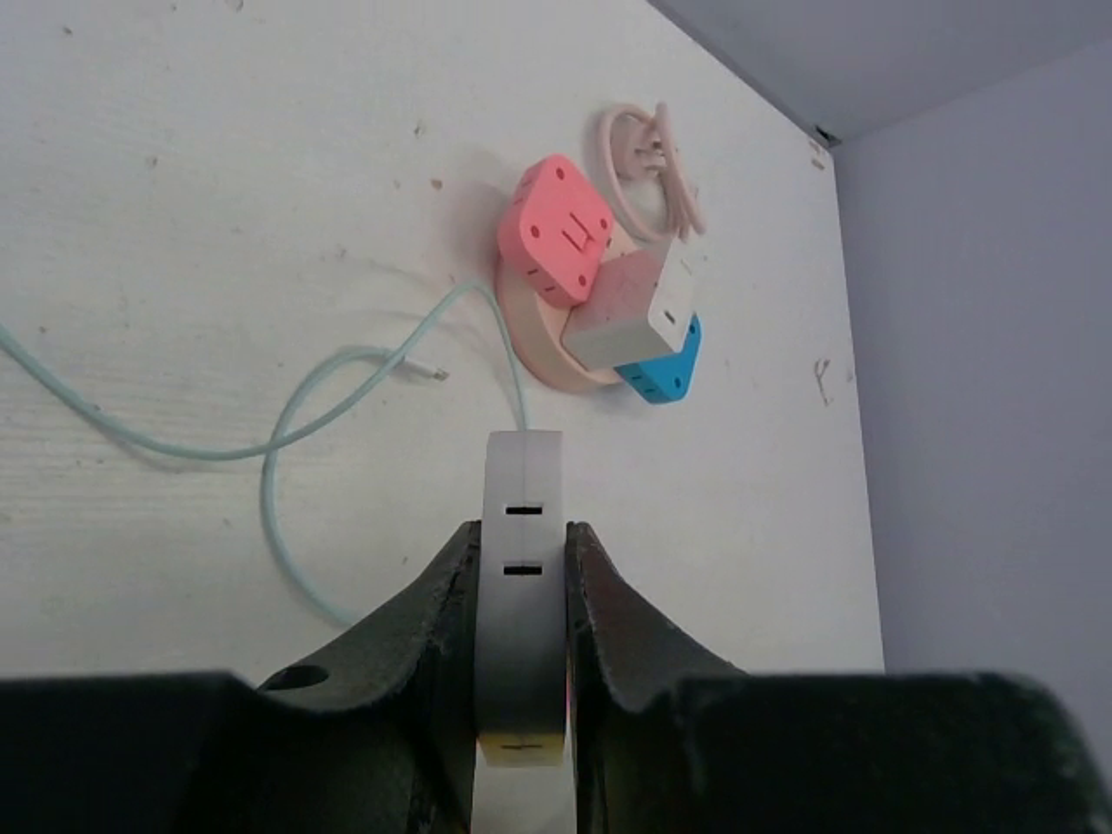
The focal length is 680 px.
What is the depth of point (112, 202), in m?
0.23
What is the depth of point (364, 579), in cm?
28.0
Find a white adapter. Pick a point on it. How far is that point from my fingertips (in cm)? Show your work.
Where the fingertips would meet: pixel (529, 534), depth: about 14.8 cm
White adapter: pixel (635, 317), depth: about 30.9 cm
Ahead = object depth - fingertip depth = 30.9 - 14.8 = 16.1 cm
Right of the fingertips: about 3.9 cm
Down from the fingertips: about -7.2 cm
Total distance = sqrt(ahead^2 + right^2 + down^2) = sqrt(16.1^2 + 3.9^2 + (-7.2)^2) = 18.1 cm
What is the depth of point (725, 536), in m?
0.49
